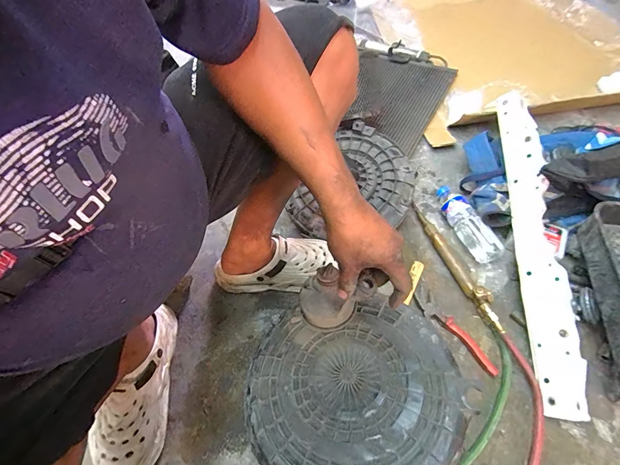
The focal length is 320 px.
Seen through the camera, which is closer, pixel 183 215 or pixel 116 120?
pixel 116 120

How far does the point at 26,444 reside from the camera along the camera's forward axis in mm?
304

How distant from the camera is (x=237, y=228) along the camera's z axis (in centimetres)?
63.3

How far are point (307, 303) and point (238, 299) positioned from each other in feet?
0.863

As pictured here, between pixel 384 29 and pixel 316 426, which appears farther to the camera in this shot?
pixel 384 29

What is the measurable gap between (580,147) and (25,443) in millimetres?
1089

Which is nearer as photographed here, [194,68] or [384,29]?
[194,68]

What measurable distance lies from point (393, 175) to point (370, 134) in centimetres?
13.7

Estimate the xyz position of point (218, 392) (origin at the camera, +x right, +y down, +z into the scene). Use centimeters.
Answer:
(-17.8, 31.1, 61.6)

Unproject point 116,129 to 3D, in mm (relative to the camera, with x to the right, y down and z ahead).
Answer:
(-130, -69, 212)

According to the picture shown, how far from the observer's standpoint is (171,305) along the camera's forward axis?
70.7 centimetres

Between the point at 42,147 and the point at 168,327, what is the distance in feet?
1.846

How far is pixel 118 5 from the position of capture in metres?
0.185

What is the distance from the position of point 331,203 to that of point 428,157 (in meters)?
0.678

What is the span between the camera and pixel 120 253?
28.2cm

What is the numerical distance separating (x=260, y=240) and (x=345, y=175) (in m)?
0.315

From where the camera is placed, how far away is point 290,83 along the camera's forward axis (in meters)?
0.337

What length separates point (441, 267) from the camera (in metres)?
0.732

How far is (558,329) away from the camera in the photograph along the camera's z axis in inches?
23.42

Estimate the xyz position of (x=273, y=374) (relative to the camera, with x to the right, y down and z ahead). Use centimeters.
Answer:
(-5.4, 21.0, 46.7)

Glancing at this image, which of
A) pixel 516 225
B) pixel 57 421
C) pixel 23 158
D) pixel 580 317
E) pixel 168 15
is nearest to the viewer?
pixel 23 158

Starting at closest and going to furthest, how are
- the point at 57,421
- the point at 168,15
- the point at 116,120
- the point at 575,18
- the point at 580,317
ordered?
the point at 116,120, the point at 168,15, the point at 57,421, the point at 580,317, the point at 575,18

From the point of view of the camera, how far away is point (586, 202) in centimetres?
69.0
